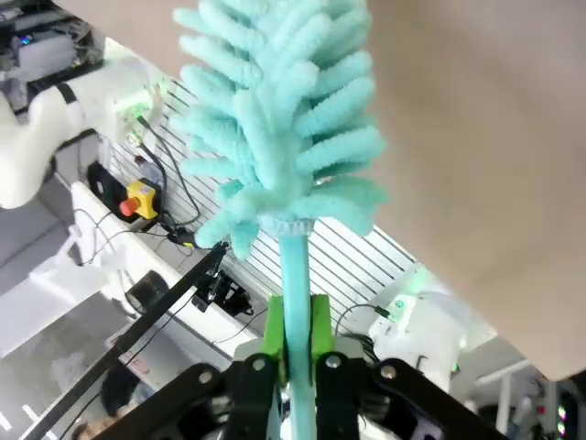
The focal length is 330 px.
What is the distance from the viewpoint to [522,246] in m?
0.308

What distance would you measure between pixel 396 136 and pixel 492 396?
6.793 feet

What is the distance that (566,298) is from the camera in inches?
11.95

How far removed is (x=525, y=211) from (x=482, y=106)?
0.120m

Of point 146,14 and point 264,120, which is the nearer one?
point 264,120

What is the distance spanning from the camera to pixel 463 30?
9.10 inches

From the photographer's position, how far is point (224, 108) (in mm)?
100

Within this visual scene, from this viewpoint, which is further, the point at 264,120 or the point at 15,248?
the point at 15,248

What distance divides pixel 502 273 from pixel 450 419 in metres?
0.340

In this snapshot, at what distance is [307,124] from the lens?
96mm

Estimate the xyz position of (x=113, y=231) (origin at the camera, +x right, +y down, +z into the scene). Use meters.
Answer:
(-0.489, 0.013, 0.816)

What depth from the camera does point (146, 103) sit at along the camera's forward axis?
62.4 centimetres

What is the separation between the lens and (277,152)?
0.095 metres

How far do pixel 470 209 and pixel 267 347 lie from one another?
0.976 feet

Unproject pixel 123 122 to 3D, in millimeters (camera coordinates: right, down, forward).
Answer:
(-357, -219, 611)

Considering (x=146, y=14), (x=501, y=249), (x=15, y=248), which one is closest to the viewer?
(x=501, y=249)

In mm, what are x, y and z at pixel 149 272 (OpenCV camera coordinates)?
(-386, 124, 829)

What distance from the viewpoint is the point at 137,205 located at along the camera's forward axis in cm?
77.4

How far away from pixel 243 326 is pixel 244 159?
750 mm

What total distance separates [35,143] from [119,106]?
0.198 metres

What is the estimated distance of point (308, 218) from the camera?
105mm

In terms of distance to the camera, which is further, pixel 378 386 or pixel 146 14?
pixel 146 14

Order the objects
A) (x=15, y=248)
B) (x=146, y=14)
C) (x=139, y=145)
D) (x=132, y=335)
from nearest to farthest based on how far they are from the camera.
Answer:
(x=146, y=14), (x=132, y=335), (x=139, y=145), (x=15, y=248)
